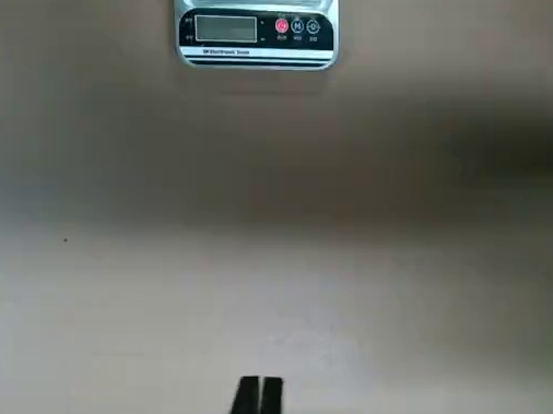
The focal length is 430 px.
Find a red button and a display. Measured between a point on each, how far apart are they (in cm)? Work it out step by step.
Red button: at (282, 25), depth ≈ 38.3 cm
Display: at (216, 28), depth ≈ 37.7 cm
Gap across the image ≈ 5.9 cm
Depth gap = 38.3 − 37.7 = 0.6 cm
Total distance = √(gap across the image² + depth gap²) = √(5.9² + 0.6²) = 5.9 cm
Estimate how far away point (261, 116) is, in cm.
41.0
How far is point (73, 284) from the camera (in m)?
0.408
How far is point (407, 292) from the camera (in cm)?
45.0
